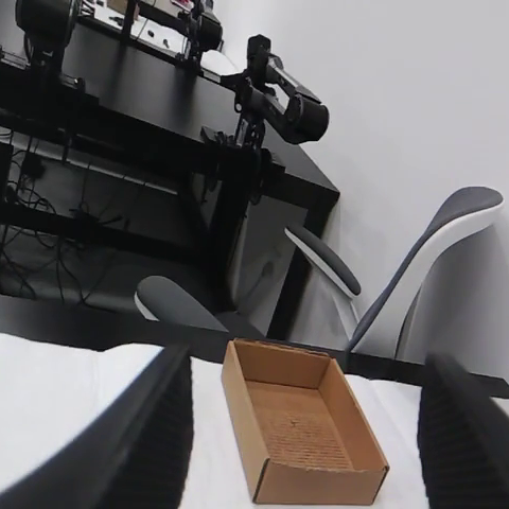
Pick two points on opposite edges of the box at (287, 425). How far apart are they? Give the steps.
True span ≈ 11.6 cm
Edge pixels: (235, 439), (361, 408)
Span in pixels = √((361 - 235)² + (439 - 408)²) = 130 px
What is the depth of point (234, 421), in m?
0.443
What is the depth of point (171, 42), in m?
1.541
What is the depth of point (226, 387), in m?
0.476
